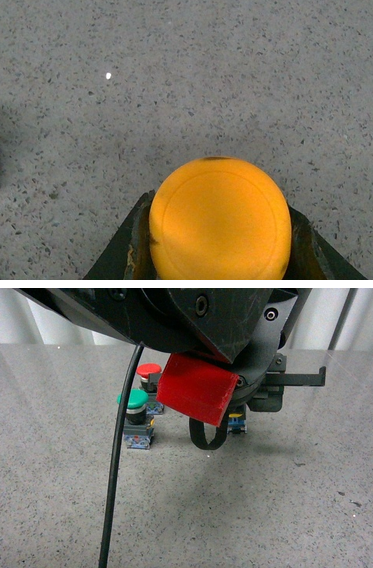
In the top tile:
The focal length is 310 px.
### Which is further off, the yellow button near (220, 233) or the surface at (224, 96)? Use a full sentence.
Of the yellow button near (220, 233) and the surface at (224, 96), the one sitting further away is the surface at (224, 96).

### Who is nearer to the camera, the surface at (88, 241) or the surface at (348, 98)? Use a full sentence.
Of the surface at (88, 241) and the surface at (348, 98), the shallower in depth is the surface at (88, 241).

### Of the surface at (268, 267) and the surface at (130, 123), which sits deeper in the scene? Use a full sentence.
Checking the surface at (268, 267) against the surface at (130, 123), the farther from the camera turns out to be the surface at (130, 123).

